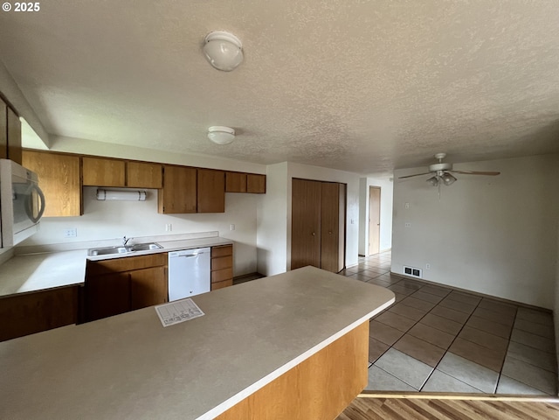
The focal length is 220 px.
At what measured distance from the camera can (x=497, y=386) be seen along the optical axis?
75.0 inches

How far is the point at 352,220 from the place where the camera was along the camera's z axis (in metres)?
5.28

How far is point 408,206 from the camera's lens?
15.2ft

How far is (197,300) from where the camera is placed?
1325mm

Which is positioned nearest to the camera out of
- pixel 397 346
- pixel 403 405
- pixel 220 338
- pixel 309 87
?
pixel 220 338

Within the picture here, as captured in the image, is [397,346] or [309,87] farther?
[397,346]

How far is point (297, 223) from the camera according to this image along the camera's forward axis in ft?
13.7

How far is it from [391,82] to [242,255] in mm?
3770

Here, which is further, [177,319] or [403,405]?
[403,405]

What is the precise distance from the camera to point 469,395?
1.82 metres

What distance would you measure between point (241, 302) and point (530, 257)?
4517 millimetres

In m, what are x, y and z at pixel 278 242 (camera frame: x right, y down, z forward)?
(-0.02, 0.62, 4.13)

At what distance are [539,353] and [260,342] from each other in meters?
3.27

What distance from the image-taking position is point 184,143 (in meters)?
2.85

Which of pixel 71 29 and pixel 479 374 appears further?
pixel 479 374

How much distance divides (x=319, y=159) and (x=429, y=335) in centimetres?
286

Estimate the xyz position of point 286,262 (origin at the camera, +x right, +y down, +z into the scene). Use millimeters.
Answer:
(119, 958, 3979)

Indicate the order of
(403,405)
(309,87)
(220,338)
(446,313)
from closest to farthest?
(220,338) → (309,87) → (403,405) → (446,313)

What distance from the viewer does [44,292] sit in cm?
167

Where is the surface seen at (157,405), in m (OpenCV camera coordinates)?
(-0.35, 0.56, 0.63)

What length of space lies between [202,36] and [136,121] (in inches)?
58.2

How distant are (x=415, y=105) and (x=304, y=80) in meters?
0.94

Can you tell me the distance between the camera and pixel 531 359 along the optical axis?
87.7 inches
